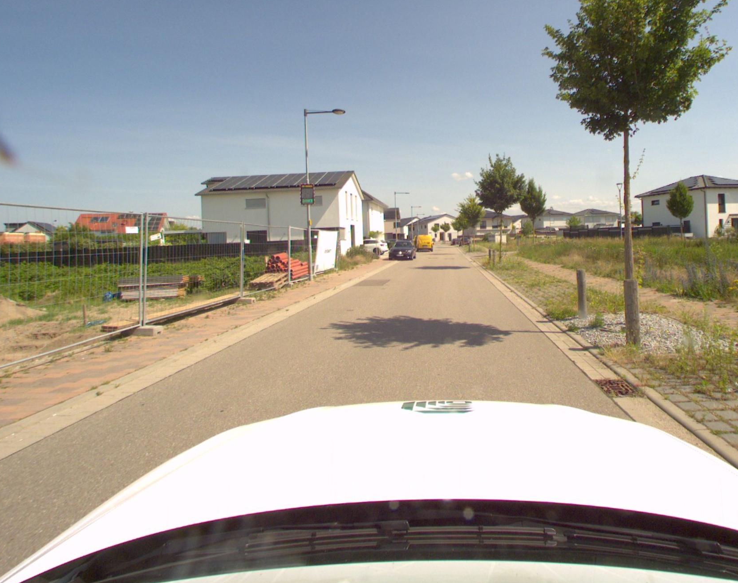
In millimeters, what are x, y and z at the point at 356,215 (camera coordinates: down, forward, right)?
(-7054, 40301, -979)

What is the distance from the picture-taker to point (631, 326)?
5.34 m

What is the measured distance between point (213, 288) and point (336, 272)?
35.0 ft

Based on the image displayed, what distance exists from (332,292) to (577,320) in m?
7.71

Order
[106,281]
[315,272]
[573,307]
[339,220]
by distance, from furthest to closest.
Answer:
[339,220]
[106,281]
[315,272]
[573,307]

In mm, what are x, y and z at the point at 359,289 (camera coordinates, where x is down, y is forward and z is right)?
(-65, 13560, -220)

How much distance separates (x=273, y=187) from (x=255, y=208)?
2125 millimetres

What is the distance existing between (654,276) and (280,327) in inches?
365

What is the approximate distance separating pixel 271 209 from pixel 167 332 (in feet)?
91.3

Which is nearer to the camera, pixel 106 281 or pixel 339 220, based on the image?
pixel 106 281

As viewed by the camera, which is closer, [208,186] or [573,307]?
[573,307]

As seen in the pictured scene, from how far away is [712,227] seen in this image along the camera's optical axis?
4474cm

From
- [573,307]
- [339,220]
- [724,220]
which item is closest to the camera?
[573,307]

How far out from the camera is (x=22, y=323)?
67.6 feet

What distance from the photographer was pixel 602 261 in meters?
16.1

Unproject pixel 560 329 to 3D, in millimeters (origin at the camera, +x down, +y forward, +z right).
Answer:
(636, 6799, 3140)

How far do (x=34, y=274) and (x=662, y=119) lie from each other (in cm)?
3687

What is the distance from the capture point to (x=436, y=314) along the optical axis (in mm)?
8709

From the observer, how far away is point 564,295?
9233mm

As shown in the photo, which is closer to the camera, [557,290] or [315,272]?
[557,290]

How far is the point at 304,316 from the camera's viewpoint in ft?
29.9

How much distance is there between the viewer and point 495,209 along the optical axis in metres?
21.1

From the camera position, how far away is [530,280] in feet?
45.5
